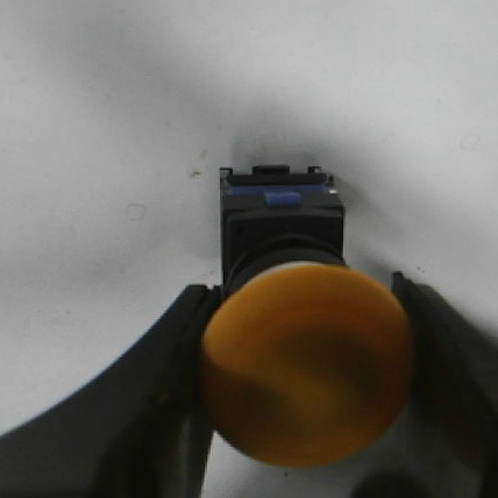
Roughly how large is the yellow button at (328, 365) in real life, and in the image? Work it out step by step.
Actual size ≈ 3.7 cm
Opposite edges: (201, 365), (412, 365)
Size in the image = 412 - 201 = 211 px
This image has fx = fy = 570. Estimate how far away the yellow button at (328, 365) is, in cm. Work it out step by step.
Depth = focal length * actual size / size in the image = 570 * 3.7 / 211 = 10.0 cm
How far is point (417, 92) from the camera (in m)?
0.17
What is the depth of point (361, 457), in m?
0.21
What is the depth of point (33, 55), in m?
0.14
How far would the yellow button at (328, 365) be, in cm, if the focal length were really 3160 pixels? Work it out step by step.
Depth = focal length * actual size / size in the image = 3160 * 3.7 / 211 = 55.4 cm
